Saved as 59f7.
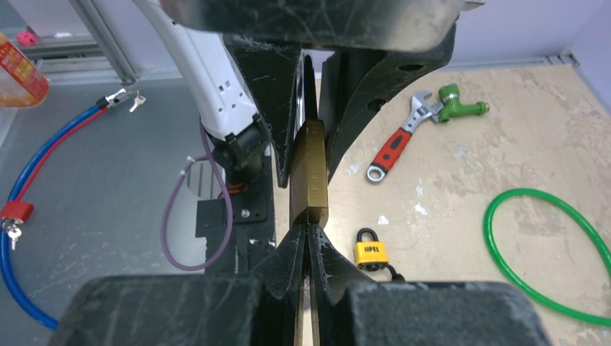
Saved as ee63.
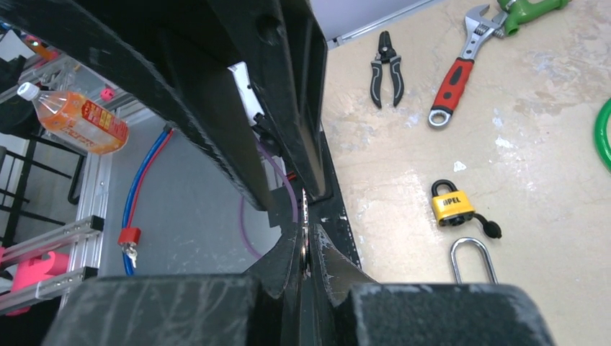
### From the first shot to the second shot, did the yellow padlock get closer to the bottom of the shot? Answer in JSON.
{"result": "no"}

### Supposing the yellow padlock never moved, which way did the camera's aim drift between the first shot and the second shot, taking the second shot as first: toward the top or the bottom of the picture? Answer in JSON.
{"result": "the top"}

